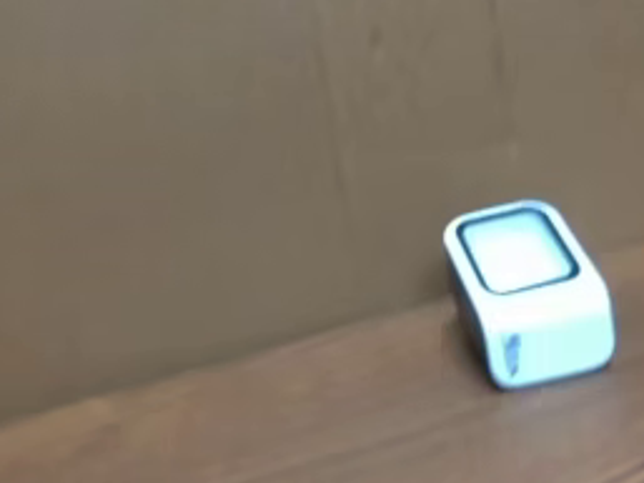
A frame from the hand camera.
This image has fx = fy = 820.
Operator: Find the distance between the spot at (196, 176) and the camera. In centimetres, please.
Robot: 64.3 cm.
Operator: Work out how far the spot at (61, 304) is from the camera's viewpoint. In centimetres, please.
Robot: Roughly 65.3 cm.
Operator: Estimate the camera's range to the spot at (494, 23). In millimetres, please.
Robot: It's roughly 655 mm from the lens.
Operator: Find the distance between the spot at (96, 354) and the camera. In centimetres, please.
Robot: That's 67.4 cm.
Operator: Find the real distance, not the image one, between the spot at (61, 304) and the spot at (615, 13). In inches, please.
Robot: 20.0 in or so.
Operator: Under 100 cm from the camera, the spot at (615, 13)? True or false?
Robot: true
